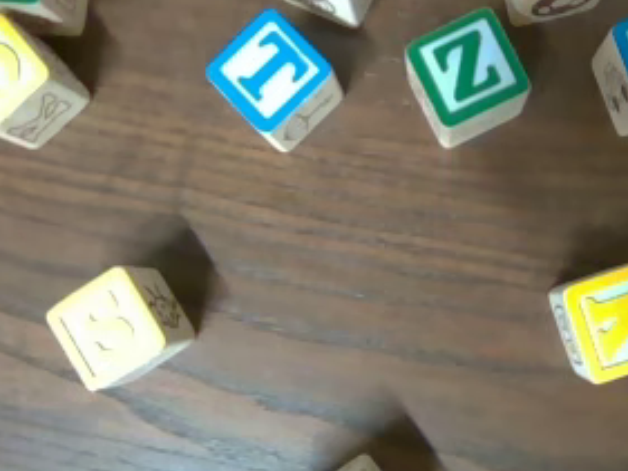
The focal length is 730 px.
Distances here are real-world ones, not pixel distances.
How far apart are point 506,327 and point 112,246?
0.141 metres

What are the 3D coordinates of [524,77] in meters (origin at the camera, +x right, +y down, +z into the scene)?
(0.064, -0.048, 0.217)

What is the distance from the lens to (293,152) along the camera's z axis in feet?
0.847

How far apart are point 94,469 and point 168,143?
118 mm

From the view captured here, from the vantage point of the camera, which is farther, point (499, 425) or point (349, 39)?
point (349, 39)

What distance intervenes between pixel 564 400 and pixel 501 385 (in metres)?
0.021

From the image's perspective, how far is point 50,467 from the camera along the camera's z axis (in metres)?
0.263

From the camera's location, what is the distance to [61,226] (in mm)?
270

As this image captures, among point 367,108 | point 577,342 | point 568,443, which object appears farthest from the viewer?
point 367,108

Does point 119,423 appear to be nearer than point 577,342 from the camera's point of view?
No

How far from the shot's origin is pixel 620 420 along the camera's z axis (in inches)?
9.13

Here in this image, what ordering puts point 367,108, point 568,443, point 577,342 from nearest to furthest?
point 577,342
point 568,443
point 367,108

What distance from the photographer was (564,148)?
0.243m

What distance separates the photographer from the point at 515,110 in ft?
0.769

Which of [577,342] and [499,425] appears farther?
[499,425]

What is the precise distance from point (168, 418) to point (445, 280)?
4.26 inches

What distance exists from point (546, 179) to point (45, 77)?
0.168m

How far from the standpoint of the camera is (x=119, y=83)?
0.888 ft

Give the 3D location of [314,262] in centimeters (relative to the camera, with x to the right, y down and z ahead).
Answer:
(0.1, 0.9, 25.3)

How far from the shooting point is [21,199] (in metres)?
0.273

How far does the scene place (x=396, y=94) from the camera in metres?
0.254

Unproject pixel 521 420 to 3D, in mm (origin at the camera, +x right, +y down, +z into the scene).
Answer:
(70, 62, 237)

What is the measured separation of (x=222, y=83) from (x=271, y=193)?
0.144 ft
